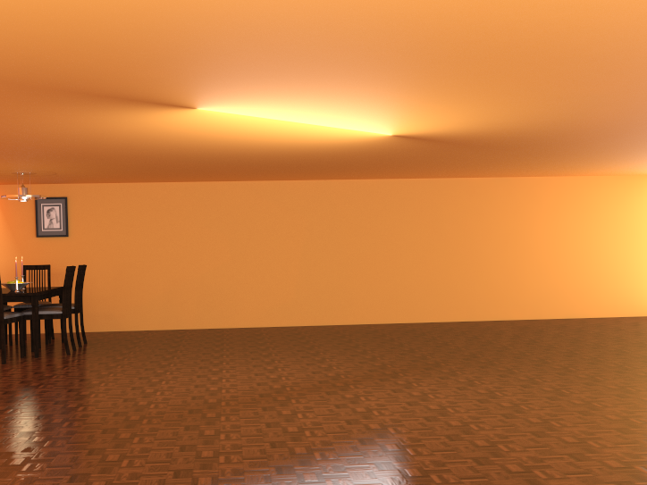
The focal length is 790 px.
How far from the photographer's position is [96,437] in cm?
385

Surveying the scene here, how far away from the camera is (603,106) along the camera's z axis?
481 centimetres

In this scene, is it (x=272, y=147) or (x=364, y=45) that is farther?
(x=272, y=147)

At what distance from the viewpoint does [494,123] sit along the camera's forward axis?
5350 mm

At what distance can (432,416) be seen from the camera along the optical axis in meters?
4.24

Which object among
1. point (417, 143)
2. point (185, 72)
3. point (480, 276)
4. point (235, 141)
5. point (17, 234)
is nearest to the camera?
point (185, 72)

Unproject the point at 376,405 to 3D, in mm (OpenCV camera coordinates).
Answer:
(308, 942, 4570)

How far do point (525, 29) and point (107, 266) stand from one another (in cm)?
691

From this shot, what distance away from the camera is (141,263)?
909cm

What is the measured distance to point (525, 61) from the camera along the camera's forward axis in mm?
3557

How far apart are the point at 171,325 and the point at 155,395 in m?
4.22

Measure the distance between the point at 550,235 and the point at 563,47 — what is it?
662cm

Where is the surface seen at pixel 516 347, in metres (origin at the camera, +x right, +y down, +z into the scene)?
(1.71, 0.93, 7.10)

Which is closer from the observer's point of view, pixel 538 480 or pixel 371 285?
pixel 538 480

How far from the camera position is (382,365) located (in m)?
6.09

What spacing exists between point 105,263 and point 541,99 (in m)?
5.95

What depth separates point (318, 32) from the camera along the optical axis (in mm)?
2980

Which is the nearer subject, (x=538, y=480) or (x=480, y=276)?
(x=538, y=480)

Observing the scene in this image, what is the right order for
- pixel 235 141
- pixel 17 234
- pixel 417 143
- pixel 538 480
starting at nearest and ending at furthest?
pixel 538 480 < pixel 235 141 < pixel 417 143 < pixel 17 234

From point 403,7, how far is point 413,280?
6.93 m

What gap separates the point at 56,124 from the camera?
487 cm

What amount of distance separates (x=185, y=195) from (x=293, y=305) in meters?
1.81

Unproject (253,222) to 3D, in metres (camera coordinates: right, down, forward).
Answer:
(-0.82, -0.23, 9.26)
